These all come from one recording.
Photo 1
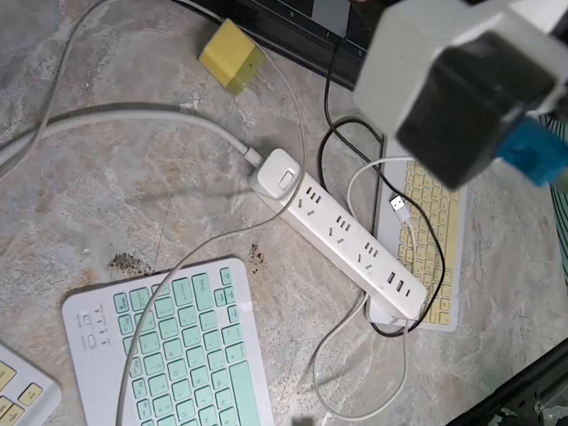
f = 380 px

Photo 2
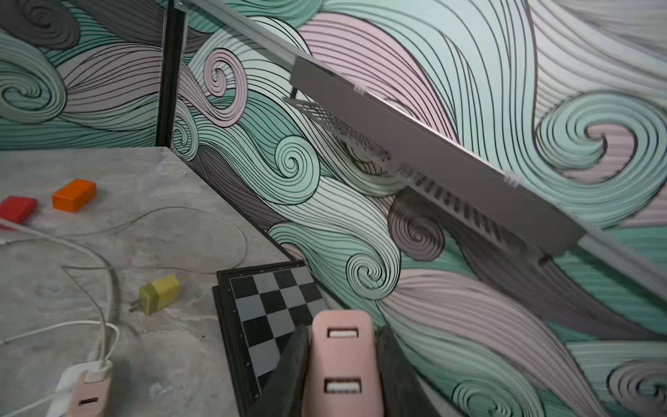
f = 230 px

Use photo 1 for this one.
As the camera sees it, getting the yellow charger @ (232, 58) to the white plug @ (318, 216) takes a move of 7.6 cm to the right, 12.6 cm down and 3.4 cm forward.
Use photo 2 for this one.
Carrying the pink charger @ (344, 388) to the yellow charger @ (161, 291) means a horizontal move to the left in the frame.
